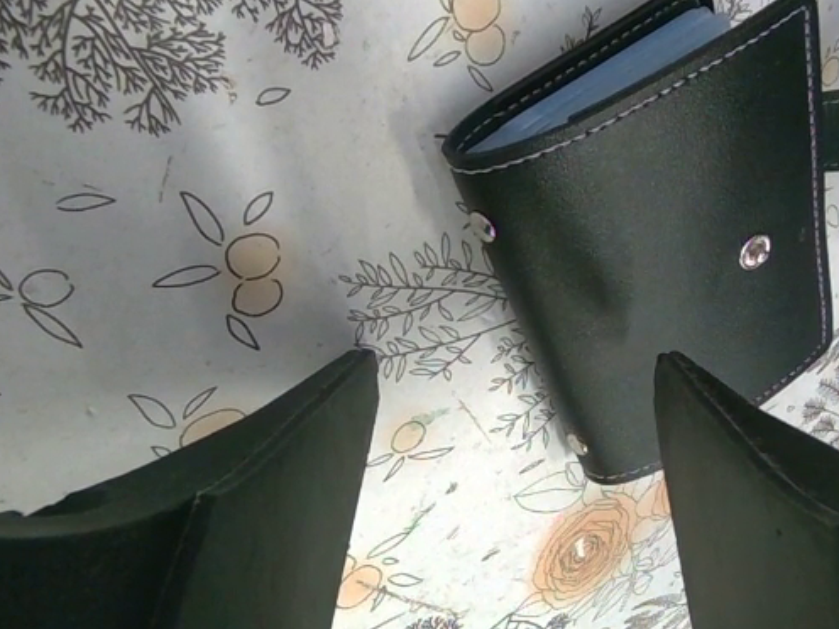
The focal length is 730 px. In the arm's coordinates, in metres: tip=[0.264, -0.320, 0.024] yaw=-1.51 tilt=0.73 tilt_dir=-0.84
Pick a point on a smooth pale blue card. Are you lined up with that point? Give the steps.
Smooth pale blue card: pixel (699, 26)
Spot straight below the gripper: (469, 325)
Gap right in the image ≈ 0.046 m
Gap up in the image ≈ 0.063 m
Image right, in the arm's axes = (cos(yaw), sin(yaw)) = (cos(-1.51), sin(-1.51)) = (0.061, -0.998)
Image up, in the arm's axes = (-sin(yaw), cos(yaw)) = (0.998, 0.061)
Move = gap right * image right + gap up * image up = 0.046 * (0.061, -0.998) + 0.063 * (0.998, 0.061) = (0.066, -0.042) m
New position = tip + move = (0.264, -0.320) + (0.066, -0.042) = (0.330, -0.362) m
Length of the move = sqrt(0.066^2 + (-0.042)^2) = 0.078 m
Lined up (within 0.02 m)? 0.078 >= 0.02, so no
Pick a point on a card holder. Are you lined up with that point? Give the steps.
Card holder: pixel (645, 208)
Spot straight below the gripper: (469, 325)
Gap right in the image ≈ 0.026 m
Gap up in the image ≈ 0.030 m
Image right, in the arm's axes = (cos(yaw), sin(yaw)) = (cos(-1.51), sin(-1.51)) = (0.061, -0.998)
Image up, in the arm's axes = (-sin(yaw), cos(yaw)) = (0.998, 0.061)
Move = gap right * image right + gap up * image up = 0.026 * (0.061, -0.998) + 0.030 * (0.998, 0.061) = (0.032, -0.024) m
New position = tip + move = (0.264, -0.320) + (0.032, -0.024) = (0.296, -0.344) m
Length of the move = sqrt(0.032^2 + (-0.024)^2) = 0.040 m
Lined up (within 0.02 m)? 0.040 >= 0.02, so no
